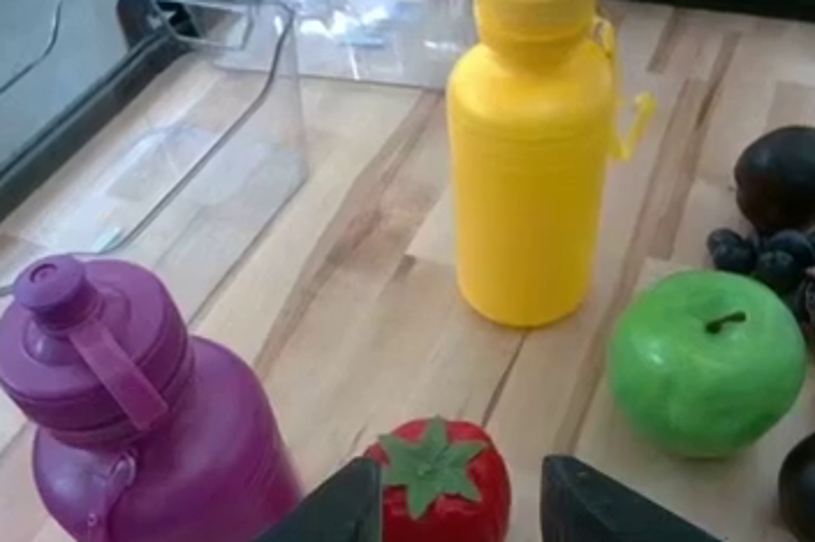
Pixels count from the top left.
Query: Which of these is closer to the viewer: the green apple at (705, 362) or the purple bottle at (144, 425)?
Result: The purple bottle.
